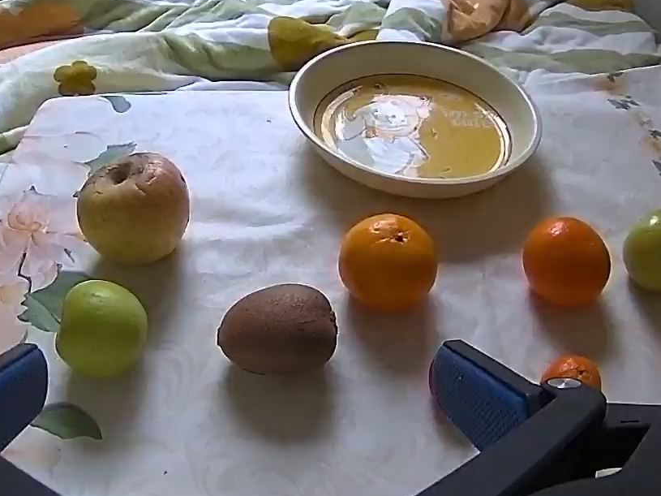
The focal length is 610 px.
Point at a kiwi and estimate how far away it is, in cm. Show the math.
Position in the image: (278, 329)
Endpoints: (217, 330), (337, 330)
Span in pixels = 337 - 217 = 120 px
Physical span ~ 6.1 cm
Depth = focal length * physical span / span in pixels = 610 * 6.1 / 120 = 31.0 cm
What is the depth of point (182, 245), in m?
0.390
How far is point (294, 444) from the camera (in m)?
0.287
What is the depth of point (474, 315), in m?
0.335
